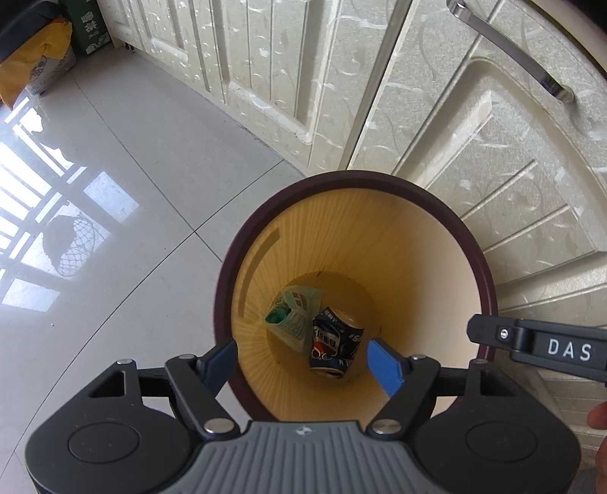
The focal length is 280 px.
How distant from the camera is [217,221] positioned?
1.612 ft

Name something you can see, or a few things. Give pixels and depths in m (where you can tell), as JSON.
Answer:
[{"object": "yellow-and-white sack", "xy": [31, 62]}, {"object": "round wastebasket", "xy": [485, 274], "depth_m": 0.224}, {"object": "dented blue cola can", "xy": [335, 343], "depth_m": 0.421}, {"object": "green carton", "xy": [88, 26]}, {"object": "black bar lettered DAS", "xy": [549, 348]}, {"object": "crumpled pale-green plastic wrapper", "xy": [294, 314], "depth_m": 0.412}]

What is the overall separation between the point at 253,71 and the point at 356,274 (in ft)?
1.127

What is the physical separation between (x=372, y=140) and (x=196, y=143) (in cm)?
40.5

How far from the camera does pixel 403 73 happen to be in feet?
0.623

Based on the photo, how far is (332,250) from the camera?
35.7 centimetres

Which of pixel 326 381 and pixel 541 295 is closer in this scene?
pixel 541 295

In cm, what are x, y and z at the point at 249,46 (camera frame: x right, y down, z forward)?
(-7.3, -31.7, 28.8)

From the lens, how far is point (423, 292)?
321 millimetres

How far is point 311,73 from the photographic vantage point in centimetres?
26.8

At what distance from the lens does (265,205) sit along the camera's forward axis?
0.220 meters

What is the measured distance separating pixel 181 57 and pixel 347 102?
43.8cm

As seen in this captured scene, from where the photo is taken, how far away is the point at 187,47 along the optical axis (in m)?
0.380

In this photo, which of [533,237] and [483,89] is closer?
[483,89]

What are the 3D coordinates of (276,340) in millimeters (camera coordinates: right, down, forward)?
(-39, 94, 414)

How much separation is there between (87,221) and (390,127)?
595 millimetres

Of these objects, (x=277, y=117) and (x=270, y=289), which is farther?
(x=277, y=117)

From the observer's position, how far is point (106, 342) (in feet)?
1.379
